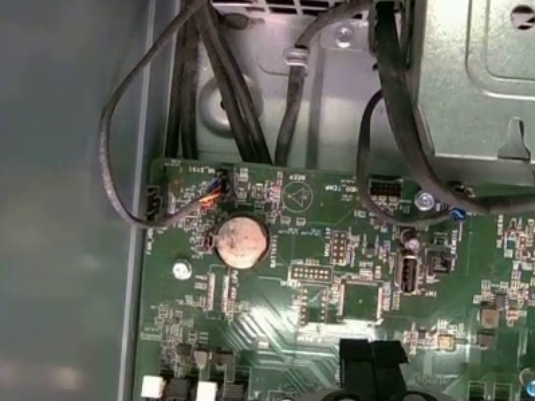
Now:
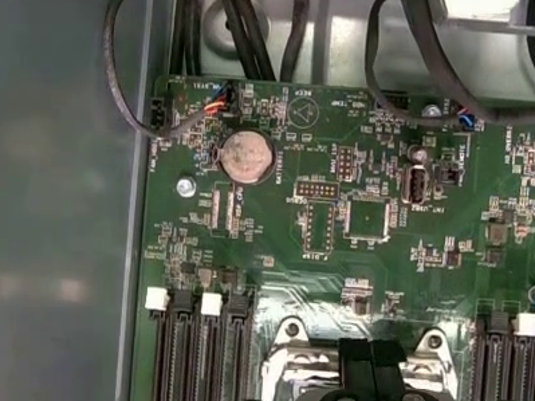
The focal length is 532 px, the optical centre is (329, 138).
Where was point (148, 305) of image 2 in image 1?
[144, 392]
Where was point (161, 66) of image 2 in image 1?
[157, 147]
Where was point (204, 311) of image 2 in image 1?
[199, 400]
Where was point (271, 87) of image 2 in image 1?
[266, 172]
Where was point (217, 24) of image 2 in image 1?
[213, 103]
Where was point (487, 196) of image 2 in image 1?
[479, 280]
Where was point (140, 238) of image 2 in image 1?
[136, 320]
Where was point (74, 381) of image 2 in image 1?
out of view
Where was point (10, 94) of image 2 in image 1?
[5, 234]
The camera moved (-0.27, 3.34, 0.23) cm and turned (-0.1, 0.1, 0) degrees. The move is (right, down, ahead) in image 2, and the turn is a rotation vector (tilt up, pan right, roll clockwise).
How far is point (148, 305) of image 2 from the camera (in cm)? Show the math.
Same point in image 1: (144, 392)
Lens distortion: small
Corrected for the turn = (144, 392) rotated by (0.1, -0.1, 0) degrees = (143, 391)
Parallax in y = 391 - 305 = 86 px
Pixels from centre = 391 - 138 = 253 px
Depth = (focal length * move down - pixels from centre * move ahead) / parallax = (532 * 3.34 - 253 * 0.23) / 86 = (1776.88 - 58.19) / 86 = 1718.69 / 86 = 20.0 cm
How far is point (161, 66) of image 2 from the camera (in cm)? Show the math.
Same point in image 1: (157, 147)
Lens distortion: small
Corrected for the turn = (157, 147) rotated by (0.1, -0.1, 0) degrees = (156, 146)
Parallax in y = 146 - 66 = 80 px
Pixels from centre = 146 - 138 = 8 px
Depth = (focal length * move down - pixels from centre * move ahead) / parallax = (532 * 3.34 - 8 * 0.23) / 80 = (1776.88 - 1.84) / 80 = 1775.04 / 80 = 22.2 cm
